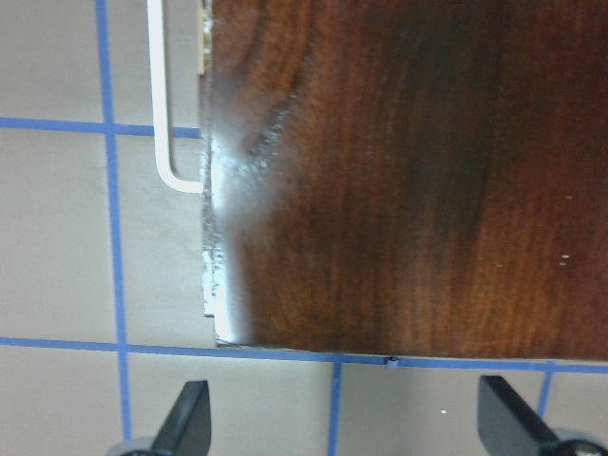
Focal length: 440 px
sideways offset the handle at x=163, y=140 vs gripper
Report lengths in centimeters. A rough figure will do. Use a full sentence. To line the gripper up with the handle at x=163, y=140, it needs to move 10 cm to the left.
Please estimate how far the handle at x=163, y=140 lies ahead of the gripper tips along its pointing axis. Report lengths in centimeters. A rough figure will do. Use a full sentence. The approach-axis offset between the TCP and the handle at x=163, y=140 is 13 cm.
